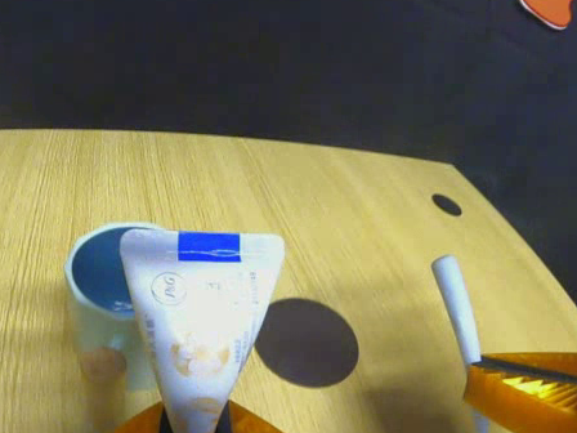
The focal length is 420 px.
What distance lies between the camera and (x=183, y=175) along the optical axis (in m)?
0.521

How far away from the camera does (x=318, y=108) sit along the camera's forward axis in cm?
60.7

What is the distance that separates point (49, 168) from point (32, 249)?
6.12 inches

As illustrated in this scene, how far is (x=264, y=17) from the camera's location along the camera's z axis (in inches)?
18.05

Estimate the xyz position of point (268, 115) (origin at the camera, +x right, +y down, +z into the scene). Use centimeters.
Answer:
(-2.4, -16.8, 58.6)

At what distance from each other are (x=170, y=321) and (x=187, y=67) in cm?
45.9

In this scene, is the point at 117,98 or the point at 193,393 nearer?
the point at 193,393

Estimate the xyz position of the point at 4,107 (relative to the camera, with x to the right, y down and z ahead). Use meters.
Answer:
(-0.360, -0.175, 0.430)

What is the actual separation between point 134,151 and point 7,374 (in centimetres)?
38.0

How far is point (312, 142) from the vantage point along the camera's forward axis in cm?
66.0

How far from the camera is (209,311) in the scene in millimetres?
114

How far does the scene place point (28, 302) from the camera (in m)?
0.300

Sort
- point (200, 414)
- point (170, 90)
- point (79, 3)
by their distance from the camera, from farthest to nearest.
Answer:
point (170, 90) → point (79, 3) → point (200, 414)

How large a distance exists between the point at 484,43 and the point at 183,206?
571 millimetres

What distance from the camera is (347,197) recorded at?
604 mm

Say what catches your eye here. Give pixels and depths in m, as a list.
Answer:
- toothpaste tube (198, 329): 0.111 m

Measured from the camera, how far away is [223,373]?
0.110 meters

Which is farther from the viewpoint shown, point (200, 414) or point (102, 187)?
point (102, 187)
